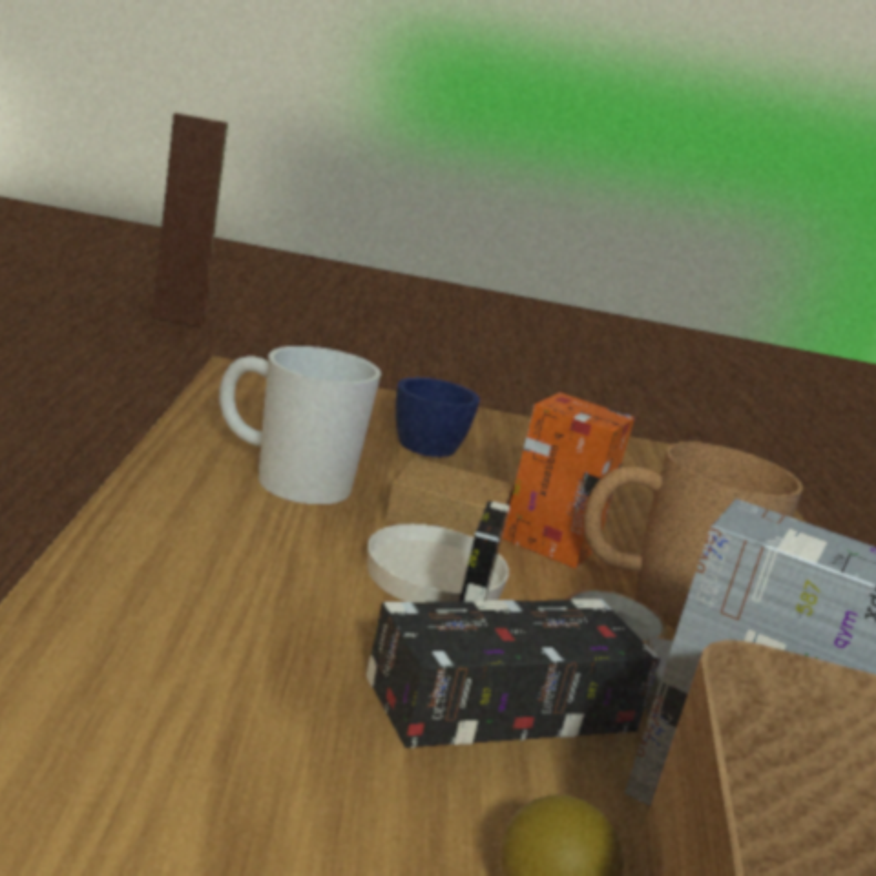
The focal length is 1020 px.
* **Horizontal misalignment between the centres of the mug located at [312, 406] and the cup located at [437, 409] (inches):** 5.7 in
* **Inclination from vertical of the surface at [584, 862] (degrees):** 40°
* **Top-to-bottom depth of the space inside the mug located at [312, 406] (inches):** 3.2 in
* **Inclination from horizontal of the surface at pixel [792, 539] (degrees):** 0°
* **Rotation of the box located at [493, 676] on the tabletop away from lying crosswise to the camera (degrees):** 22°
